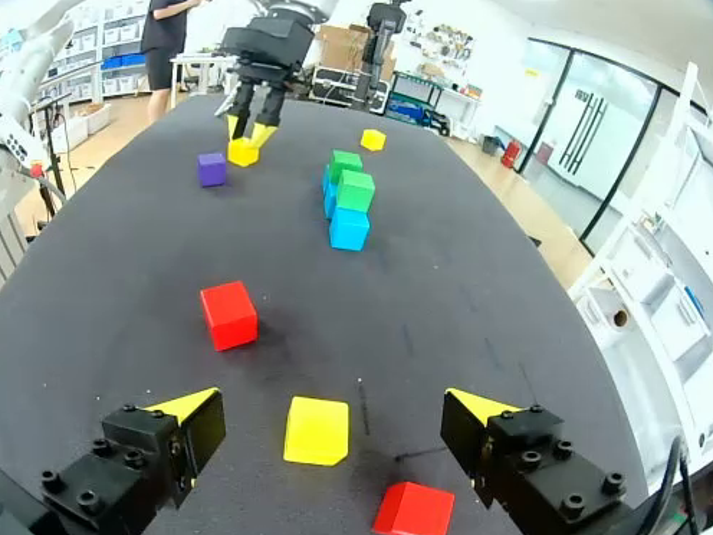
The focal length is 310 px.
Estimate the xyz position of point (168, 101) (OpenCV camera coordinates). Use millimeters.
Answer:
(-1410, -1312, 1750)

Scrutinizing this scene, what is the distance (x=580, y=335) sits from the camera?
303 mm

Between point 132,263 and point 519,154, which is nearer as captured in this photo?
point 132,263

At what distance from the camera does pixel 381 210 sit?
1.214 feet

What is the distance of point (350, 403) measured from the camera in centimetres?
18.1

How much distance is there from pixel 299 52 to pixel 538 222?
3.147 meters

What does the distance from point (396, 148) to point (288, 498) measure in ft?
1.956

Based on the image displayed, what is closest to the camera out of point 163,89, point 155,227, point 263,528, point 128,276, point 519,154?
point 263,528

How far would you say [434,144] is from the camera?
27.85 inches

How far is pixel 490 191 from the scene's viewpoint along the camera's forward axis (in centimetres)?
56.2

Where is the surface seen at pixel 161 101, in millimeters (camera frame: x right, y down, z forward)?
(-1413, -1267, 1661)

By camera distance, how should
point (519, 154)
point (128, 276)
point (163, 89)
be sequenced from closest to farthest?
point (128, 276) → point (163, 89) → point (519, 154)

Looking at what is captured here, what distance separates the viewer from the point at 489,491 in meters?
0.059

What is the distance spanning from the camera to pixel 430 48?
11.420 ft

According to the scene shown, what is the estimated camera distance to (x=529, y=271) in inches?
14.70

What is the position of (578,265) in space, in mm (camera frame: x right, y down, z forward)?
(2134, -60, 2353)

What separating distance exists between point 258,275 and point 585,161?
4089 mm

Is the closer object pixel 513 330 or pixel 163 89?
pixel 513 330

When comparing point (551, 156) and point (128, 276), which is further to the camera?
point (551, 156)

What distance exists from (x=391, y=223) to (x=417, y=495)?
0.286m

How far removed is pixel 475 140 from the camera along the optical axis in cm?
441.3

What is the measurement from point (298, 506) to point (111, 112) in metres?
4.538

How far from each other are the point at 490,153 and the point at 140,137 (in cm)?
492.6
